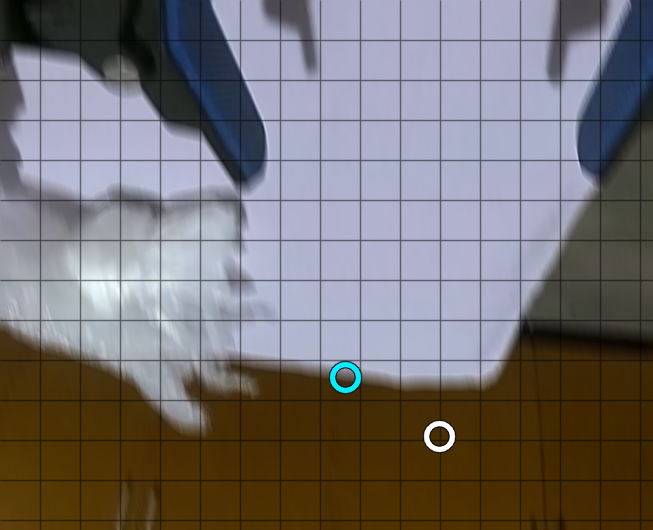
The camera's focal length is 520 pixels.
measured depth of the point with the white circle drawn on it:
93.6 centimeters.
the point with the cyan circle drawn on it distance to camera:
102.3 centimeters.
